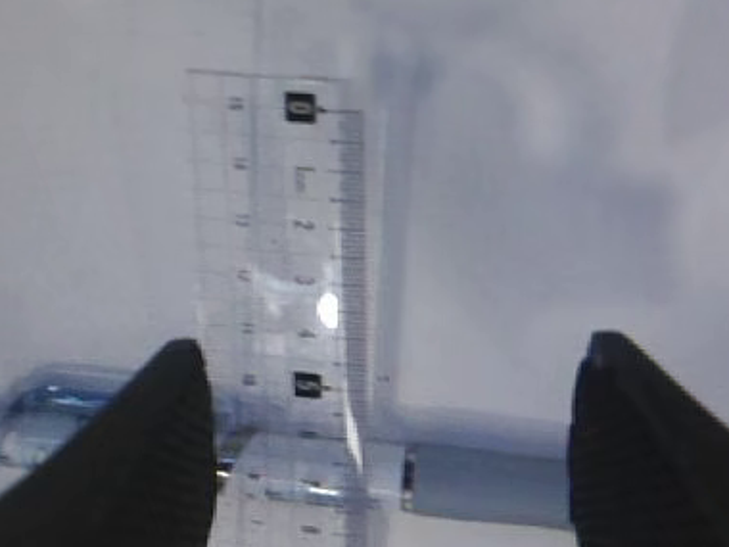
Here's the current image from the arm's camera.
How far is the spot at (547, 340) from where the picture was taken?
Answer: It's 17.2cm away.
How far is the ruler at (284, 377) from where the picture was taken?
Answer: It's 16.8cm away.
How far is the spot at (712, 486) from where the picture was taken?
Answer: It's 8.4cm away.
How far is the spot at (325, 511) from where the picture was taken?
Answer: It's 17.9cm away.
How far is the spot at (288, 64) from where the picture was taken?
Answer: It's 16.6cm away.
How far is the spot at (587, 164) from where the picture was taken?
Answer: It's 16.1cm away.
